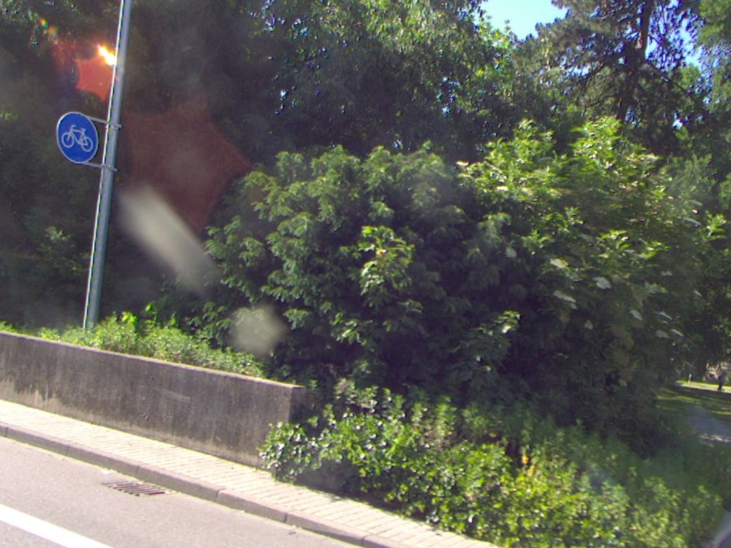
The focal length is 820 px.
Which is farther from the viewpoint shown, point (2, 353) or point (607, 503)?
point (2, 353)

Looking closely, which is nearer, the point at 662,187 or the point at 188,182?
the point at 662,187

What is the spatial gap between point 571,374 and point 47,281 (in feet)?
24.7

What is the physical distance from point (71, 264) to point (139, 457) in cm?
449

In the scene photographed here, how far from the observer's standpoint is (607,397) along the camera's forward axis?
31.2 feet

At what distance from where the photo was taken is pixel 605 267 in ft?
28.9

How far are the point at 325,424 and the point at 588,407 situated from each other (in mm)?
3094

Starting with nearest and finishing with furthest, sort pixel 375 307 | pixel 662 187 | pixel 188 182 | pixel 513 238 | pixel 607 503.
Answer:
pixel 607 503 → pixel 375 307 → pixel 513 238 → pixel 662 187 → pixel 188 182

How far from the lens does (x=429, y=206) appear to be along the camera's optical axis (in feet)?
28.8

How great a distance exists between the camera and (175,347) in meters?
9.16

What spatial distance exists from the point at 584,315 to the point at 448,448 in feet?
9.29

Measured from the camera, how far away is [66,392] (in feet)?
31.5

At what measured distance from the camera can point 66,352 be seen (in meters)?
9.70

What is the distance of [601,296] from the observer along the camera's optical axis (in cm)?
843

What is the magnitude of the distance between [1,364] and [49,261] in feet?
7.02

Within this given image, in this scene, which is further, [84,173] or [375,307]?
[84,173]

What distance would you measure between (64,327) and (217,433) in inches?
154

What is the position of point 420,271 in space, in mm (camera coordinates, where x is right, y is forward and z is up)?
(560, 8309, 24)

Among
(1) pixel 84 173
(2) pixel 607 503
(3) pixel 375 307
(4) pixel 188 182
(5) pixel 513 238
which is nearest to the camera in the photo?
(2) pixel 607 503

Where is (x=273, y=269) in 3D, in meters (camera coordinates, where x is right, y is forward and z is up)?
(-1.05, 9.41, 0.04)

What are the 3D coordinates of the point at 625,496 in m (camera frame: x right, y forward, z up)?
(2.16, 6.71, -1.78)

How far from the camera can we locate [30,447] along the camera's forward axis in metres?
8.20

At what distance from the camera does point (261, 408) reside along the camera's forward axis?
809cm
